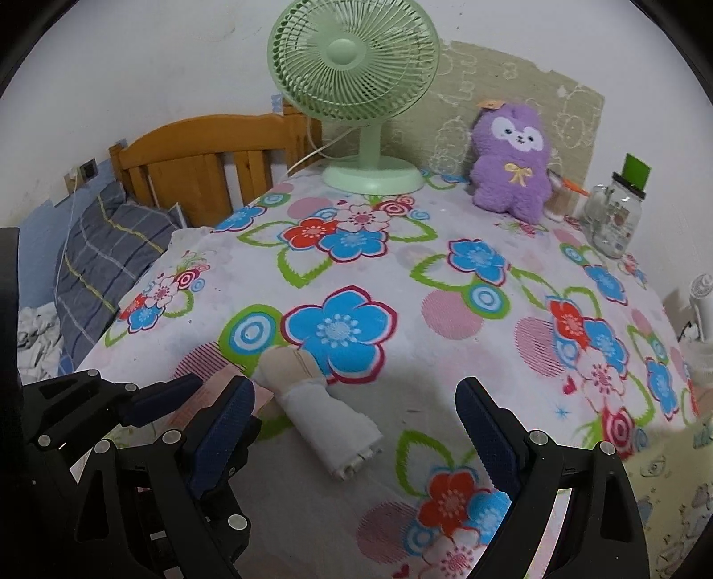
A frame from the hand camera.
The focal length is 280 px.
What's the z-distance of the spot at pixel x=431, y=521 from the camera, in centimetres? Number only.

11.2

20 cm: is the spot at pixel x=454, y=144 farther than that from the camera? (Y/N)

Y

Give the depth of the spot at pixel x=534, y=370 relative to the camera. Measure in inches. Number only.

7.0

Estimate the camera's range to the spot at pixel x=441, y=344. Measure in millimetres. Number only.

198

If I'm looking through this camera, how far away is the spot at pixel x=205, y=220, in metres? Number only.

0.753

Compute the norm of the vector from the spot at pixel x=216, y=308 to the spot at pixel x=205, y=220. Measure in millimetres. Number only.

696

